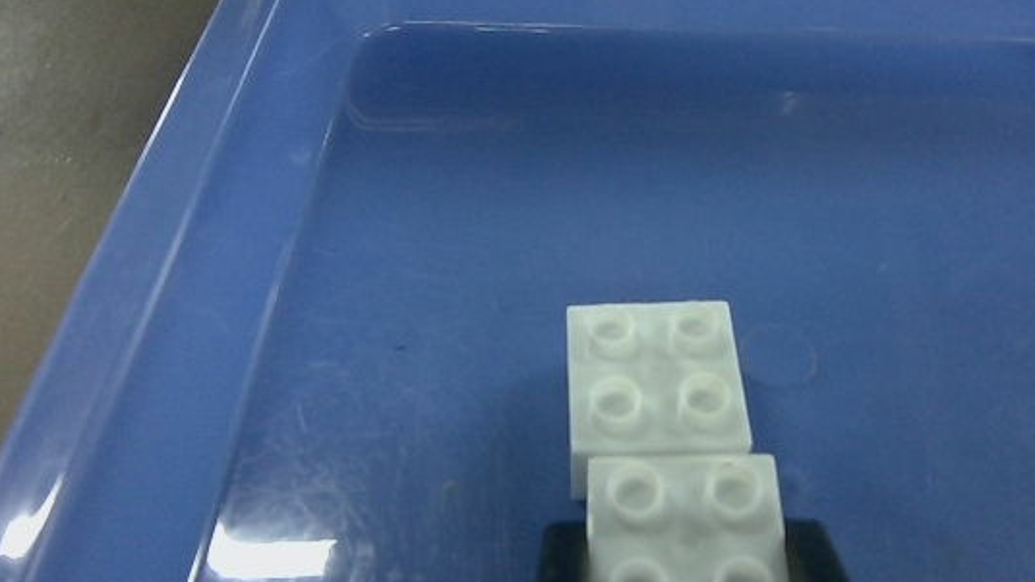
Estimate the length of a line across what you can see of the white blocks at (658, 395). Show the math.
True span ~ 3.1 cm
Opposite edges: (570, 400), (744, 392)
Apparent span = sqrt((744 - 570)**2 + (400 - 392)**2) = 174 px
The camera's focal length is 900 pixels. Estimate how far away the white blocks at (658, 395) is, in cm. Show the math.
Distance = focal length * true span / apparent span = 900 * 3.1 / 174 = 16.0 cm
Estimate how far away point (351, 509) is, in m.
0.166
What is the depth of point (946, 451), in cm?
17.8
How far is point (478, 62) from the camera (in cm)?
25.3
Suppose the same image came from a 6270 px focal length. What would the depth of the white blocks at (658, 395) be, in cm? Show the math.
Distance = focal length * true span / apparent span = 6270 * 3.1 / 174 = 111.7 cm
